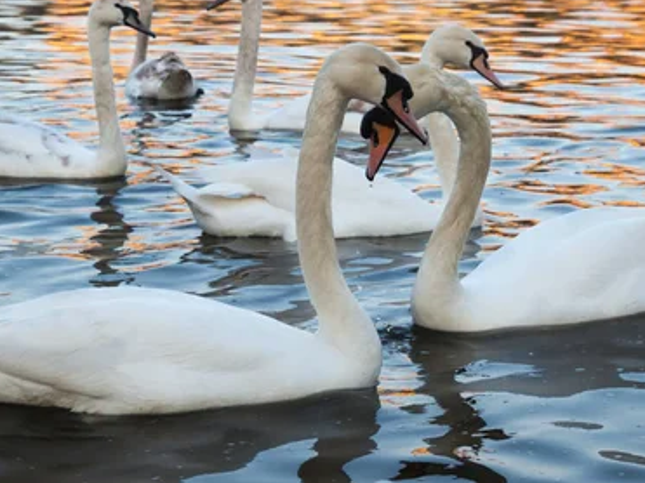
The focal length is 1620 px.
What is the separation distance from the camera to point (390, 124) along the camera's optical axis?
254 inches

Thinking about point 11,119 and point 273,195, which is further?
point 11,119

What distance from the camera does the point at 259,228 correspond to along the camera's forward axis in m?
9.83

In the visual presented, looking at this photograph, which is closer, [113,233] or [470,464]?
[470,464]

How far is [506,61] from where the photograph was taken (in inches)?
859

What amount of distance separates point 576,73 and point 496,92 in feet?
8.41

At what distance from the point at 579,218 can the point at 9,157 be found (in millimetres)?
5234

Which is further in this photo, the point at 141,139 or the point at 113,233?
the point at 141,139

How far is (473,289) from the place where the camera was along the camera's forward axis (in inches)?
301

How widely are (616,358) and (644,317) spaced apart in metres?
0.77

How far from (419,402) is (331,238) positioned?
760 millimetres

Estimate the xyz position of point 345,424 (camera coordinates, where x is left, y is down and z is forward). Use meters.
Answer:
(-0.09, 0.71, 6.23)

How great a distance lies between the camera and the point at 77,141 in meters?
13.4

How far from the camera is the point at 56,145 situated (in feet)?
39.2

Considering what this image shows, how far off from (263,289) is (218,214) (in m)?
1.31

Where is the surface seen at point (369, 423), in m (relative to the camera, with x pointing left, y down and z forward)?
(-0.18, 0.70, 6.27)

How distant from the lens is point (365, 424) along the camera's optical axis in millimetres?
6242

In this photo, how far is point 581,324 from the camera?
25.3 feet

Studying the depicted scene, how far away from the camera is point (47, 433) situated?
608 cm

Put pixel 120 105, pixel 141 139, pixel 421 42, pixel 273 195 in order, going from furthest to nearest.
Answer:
pixel 421 42 → pixel 120 105 → pixel 141 139 → pixel 273 195

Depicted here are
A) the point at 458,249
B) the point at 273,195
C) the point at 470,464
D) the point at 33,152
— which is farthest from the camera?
the point at 33,152

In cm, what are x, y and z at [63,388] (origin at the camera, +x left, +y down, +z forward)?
(98, 56, 612)

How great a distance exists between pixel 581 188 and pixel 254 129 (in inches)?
159
